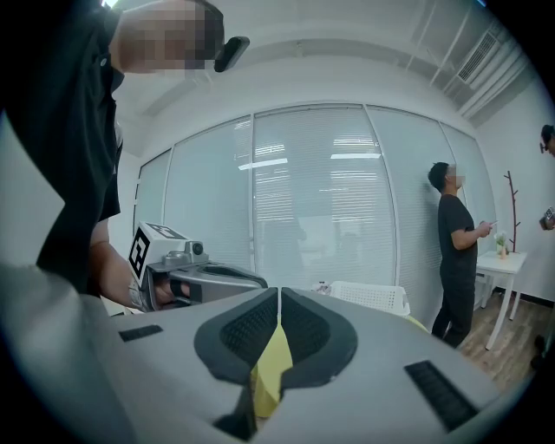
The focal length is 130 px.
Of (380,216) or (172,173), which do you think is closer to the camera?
(380,216)

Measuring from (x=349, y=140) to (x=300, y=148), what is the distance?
43.2 centimetres

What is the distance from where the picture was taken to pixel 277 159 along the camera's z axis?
3.316 ft

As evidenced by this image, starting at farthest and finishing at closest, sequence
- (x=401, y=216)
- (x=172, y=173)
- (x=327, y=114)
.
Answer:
(x=172, y=173), (x=327, y=114), (x=401, y=216)

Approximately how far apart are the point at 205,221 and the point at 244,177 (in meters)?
0.53

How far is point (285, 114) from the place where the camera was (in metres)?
1.04

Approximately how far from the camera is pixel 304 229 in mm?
933

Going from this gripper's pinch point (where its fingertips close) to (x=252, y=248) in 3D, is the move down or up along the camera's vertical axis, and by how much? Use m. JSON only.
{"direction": "down", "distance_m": 0.153}

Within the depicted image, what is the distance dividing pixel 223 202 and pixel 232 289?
1.06 meters

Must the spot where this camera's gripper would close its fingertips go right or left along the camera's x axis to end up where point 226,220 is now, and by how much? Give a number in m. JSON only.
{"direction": "left", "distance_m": 0.430}

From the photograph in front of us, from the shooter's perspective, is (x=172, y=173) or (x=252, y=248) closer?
(x=252, y=248)

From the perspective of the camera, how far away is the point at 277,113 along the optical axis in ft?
3.47

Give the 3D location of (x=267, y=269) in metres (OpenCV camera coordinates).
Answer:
(-0.093, 0.361, 0.949)

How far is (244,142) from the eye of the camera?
107.6cm

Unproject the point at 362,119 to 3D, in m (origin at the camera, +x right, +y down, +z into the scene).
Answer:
(0.762, -0.949, 0.913)

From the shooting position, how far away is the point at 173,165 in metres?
1.24

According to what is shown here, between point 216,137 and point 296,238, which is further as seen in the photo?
point 216,137

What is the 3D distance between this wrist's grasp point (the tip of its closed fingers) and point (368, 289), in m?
0.70

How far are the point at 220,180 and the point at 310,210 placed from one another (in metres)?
0.82

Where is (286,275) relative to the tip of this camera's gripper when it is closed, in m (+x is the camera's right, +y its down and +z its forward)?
(0.057, 0.346, 0.818)

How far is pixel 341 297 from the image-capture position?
63.0 cm

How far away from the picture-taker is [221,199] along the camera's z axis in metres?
1.06

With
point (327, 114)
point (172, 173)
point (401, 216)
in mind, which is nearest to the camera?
point (401, 216)

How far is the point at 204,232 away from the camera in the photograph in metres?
1.07

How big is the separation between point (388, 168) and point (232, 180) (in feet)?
4.28

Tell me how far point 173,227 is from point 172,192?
0.40 m

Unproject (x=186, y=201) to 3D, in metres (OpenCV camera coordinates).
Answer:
(-0.925, -0.197, 1.138)
